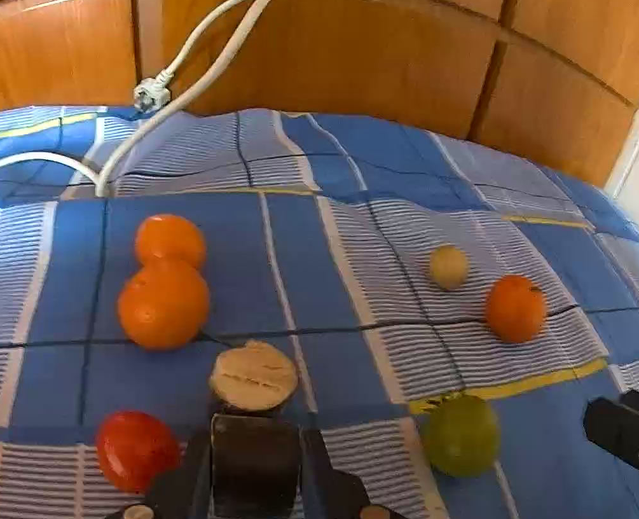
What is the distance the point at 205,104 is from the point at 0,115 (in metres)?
0.208

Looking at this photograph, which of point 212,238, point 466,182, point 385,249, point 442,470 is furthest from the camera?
point 466,182

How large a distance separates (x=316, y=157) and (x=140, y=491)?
25.5cm

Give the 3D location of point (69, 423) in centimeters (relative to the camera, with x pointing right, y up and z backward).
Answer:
(-9.6, -6.1, -11.9)

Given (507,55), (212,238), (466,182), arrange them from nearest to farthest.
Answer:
(212,238) < (466,182) < (507,55)

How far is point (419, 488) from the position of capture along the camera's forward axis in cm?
13.2

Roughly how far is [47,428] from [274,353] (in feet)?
0.318

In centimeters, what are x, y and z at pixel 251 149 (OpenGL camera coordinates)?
(-5.1, 8.9, -30.2)

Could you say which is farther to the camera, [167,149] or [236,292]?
[167,149]

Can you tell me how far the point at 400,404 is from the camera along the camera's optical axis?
163mm

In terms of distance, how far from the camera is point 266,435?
0.105 metres

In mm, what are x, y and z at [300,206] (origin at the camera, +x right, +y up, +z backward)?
(-12, 34, -252)

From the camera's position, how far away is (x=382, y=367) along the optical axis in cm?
17.6

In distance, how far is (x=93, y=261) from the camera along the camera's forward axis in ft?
0.612

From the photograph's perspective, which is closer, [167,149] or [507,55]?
[167,149]

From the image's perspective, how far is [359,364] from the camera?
6.88 inches

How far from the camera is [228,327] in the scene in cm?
17.5

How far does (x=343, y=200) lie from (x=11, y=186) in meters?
0.244

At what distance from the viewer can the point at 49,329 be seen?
149mm

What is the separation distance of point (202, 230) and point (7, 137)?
0.260 m

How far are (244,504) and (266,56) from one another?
37.3 cm

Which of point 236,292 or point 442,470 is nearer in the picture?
point 442,470

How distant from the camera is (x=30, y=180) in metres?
0.239
